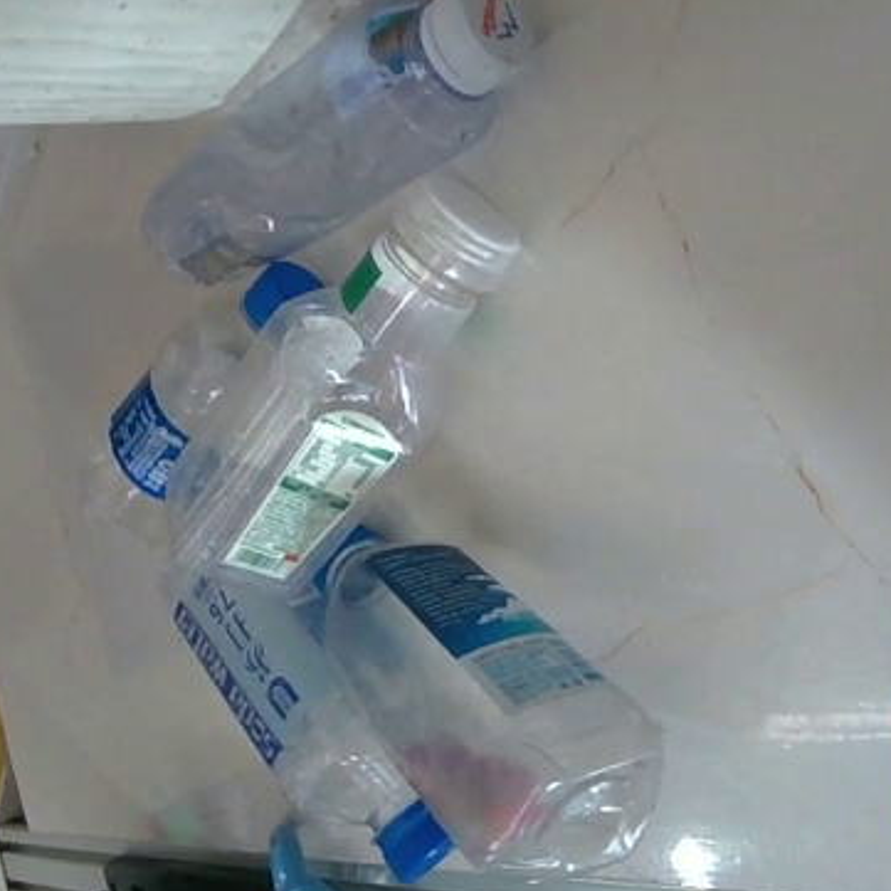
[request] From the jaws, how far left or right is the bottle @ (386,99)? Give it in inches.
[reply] Left: 0.8 in.
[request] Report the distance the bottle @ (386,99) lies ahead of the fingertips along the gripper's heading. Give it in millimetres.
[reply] 230 mm.
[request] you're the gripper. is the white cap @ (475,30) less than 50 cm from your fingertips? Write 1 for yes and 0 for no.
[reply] 1
